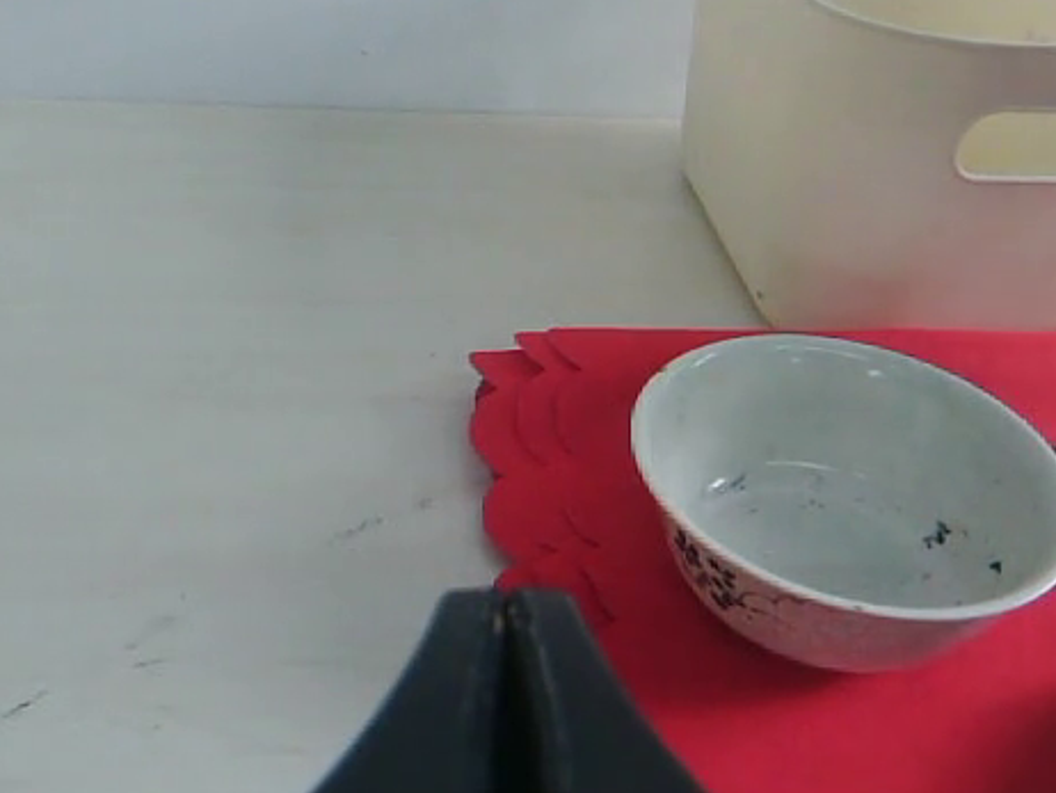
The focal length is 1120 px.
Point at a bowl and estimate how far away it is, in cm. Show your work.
Position in the image: (851, 494)
Endpoints: (678, 559), (1017, 415)
Apparent size = sqrt((1017 - 678)^2 + (559 - 415)^2) = 368 px
Physical size: about 11.2 cm
Depth = focal length * physical size / apparent size = 1120 * 11.2 / 368 = 34.1 cm
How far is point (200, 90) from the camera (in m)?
0.66
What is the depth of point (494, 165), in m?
0.61
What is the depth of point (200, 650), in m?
0.33
